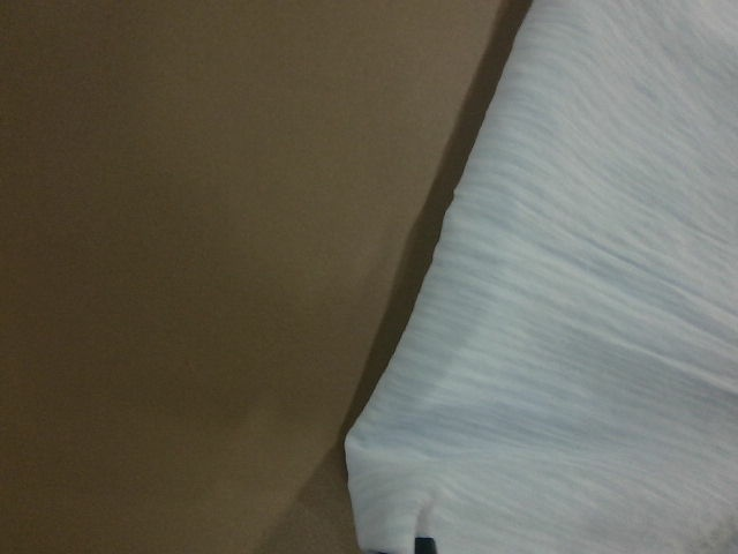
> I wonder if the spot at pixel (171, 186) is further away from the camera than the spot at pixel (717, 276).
Nope.
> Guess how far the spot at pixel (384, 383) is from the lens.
17.4 cm.
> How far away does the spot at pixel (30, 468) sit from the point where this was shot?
14.9 cm.
